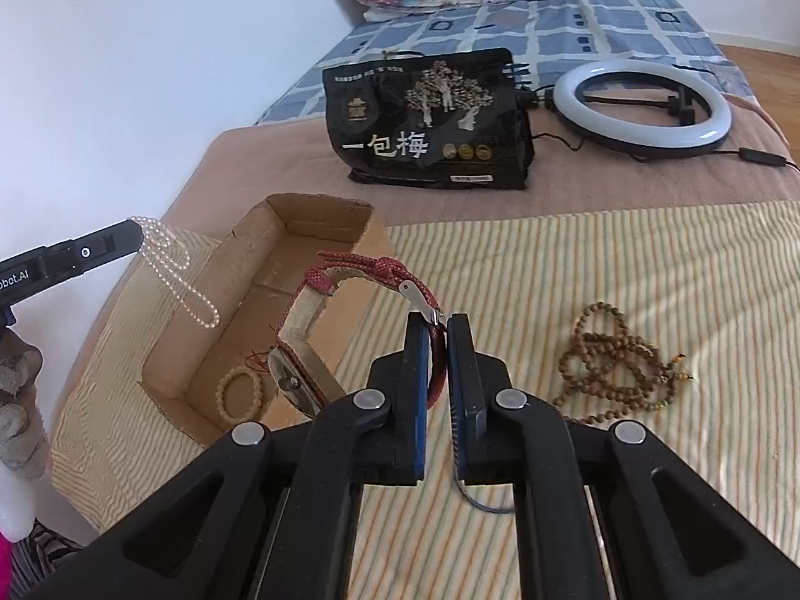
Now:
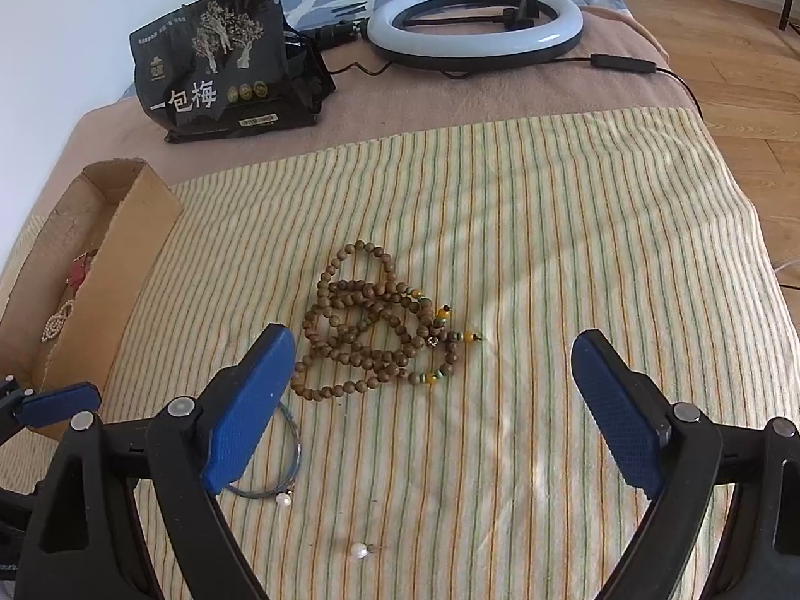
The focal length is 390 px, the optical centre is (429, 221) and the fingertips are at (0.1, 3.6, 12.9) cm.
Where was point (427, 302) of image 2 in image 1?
[657, 351]
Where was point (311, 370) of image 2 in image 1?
[566, 403]
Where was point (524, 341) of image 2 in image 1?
[716, 379]
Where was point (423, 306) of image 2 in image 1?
[654, 354]
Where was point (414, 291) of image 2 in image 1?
[647, 342]
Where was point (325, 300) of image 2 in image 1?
[583, 349]
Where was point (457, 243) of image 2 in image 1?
[670, 307]
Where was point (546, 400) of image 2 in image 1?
[729, 420]
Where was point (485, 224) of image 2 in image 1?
[687, 293]
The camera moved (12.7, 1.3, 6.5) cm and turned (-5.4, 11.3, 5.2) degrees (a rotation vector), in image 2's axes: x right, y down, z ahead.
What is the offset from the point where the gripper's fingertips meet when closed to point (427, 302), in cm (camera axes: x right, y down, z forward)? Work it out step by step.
Match in image 1: (657, 351)
Lens distortion: too large to triangulate
Depth ≈ 21.5 cm
Right of the camera = (x - centre x) * depth / focal length = (427 - 429) * 21.5 / 390 = -0.1 cm
Down from the camera = (y - centre y) * depth / focal length = (302 - 221) * 21.5 / 390 = 4.5 cm
From the fingertips = (right, down, depth) - fingertips = (-0.1, 4.5, 21.5) - (0.1, 3.6, 12.9) = (-0.2, 0.9, 8.6) cm
Would the fingertips close on that exact spot? no
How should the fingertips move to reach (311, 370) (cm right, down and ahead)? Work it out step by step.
Match in image 1: (566, 403)
Lens distortion: too large to triangulate
Depth ≈ 21.0 cm
Right of the camera ≈ -6.9 cm
Down from the camera ≈ 8.8 cm
From the fingertips = (right, down, depth) - fingertips = (-6.9, 8.8, 21.0) - (0.1, 3.6, 12.9) = (-7.0, 5.2, 8.1) cm
Would the fingertips close on that exact spot? no
